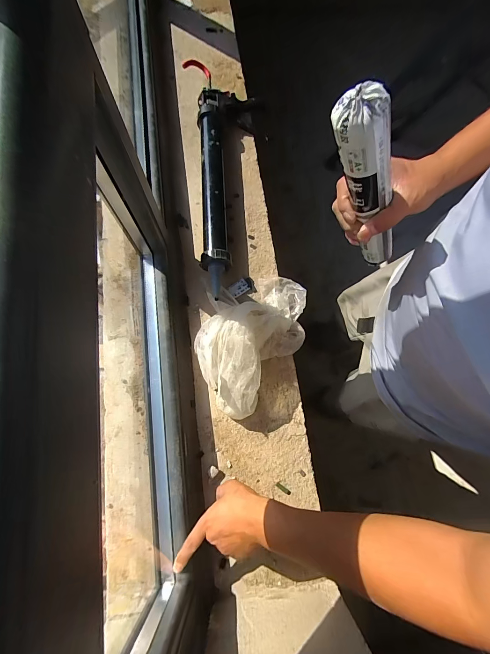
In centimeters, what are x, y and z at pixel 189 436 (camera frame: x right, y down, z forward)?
(-10.3, 20.2, 55.2)

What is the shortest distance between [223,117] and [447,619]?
34.87 inches

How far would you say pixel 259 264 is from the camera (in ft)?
2.152

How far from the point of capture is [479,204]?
11.32 inches

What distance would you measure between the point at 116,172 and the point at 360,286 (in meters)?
0.584

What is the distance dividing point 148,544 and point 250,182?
0.752 m

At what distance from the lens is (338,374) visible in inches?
49.98

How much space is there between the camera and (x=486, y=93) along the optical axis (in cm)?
129.2

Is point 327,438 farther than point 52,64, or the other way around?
point 327,438

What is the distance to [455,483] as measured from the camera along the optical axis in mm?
1205

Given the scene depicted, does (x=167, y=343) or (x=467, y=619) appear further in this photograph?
(x=167, y=343)

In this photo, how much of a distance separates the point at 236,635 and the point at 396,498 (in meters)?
1.075

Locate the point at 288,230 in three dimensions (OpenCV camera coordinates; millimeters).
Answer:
(199, -441, 1395)

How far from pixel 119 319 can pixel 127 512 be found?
352mm

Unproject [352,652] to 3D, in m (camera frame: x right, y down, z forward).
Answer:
(0.130, 0.392, 0.351)

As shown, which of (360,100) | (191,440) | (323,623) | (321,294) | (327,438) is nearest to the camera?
(360,100)

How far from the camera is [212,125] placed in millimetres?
677

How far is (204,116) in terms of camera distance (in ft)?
2.224

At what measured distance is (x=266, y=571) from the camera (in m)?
0.501

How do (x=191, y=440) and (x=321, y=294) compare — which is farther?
(x=321, y=294)

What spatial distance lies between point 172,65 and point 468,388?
89.2 centimetres

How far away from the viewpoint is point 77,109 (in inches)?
12.82

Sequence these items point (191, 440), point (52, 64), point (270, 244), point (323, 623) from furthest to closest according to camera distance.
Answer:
point (270, 244)
point (191, 440)
point (323, 623)
point (52, 64)
